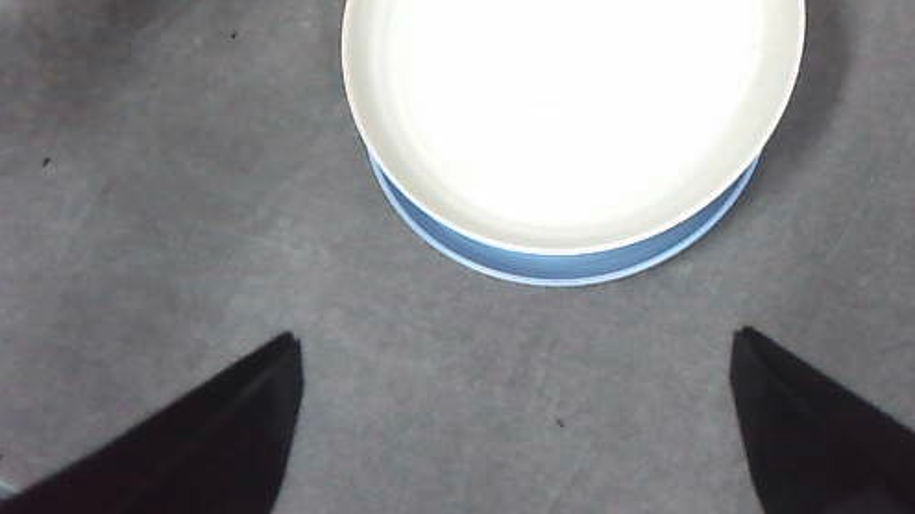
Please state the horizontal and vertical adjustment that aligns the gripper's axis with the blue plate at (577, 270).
2.8 cm right; 11.3 cm down
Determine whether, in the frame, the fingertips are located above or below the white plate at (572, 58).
below
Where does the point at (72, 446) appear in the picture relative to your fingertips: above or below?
below
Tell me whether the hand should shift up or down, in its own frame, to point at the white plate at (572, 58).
down
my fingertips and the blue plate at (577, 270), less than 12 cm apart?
nope
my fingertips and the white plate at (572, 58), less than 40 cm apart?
yep
